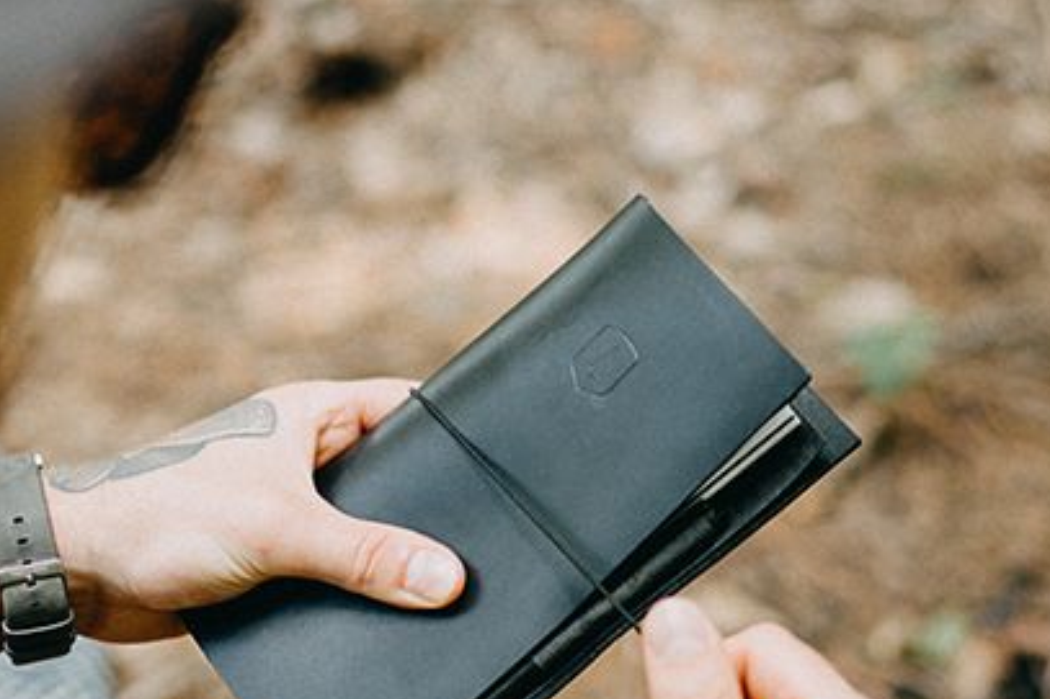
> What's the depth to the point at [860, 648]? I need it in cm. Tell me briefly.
The estimated depth of the point at [860, 648] from the camera is 121.2 cm.
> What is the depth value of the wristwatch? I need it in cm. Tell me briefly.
The depth of the wristwatch is 90.7 cm.
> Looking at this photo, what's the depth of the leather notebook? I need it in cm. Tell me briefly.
The leather notebook has a depth from the camera of 85.9 cm.
